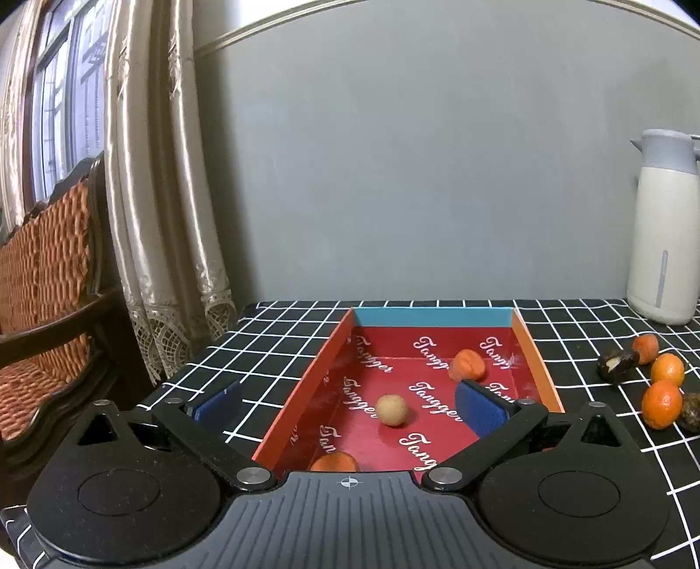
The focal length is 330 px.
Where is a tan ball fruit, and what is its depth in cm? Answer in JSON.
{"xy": [393, 408], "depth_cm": 22.8}
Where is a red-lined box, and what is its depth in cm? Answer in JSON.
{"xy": [306, 384], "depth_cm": 21.9}
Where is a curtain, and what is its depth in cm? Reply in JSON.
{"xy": [152, 197], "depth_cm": 47.0}
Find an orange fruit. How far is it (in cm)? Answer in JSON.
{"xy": [469, 363], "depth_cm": 27.2}
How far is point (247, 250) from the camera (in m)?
0.601
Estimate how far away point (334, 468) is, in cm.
17.1
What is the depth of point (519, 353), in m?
0.254
